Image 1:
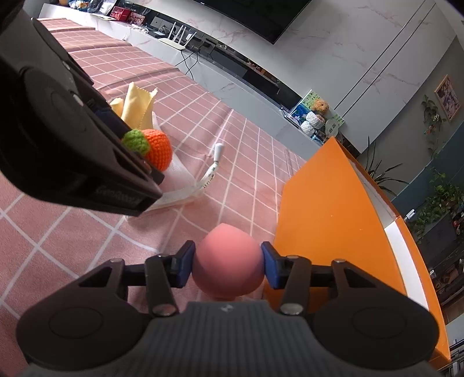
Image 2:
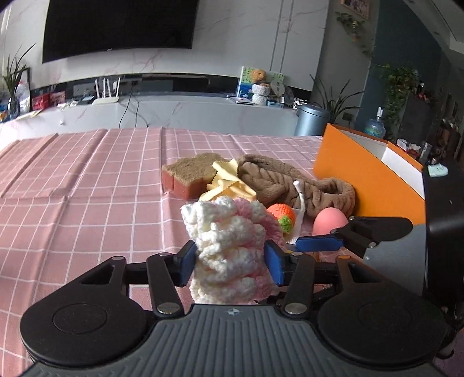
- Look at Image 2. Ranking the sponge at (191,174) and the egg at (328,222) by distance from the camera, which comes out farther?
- It's the sponge.
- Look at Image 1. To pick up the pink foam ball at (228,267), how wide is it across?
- That'd be about 4.4 cm.
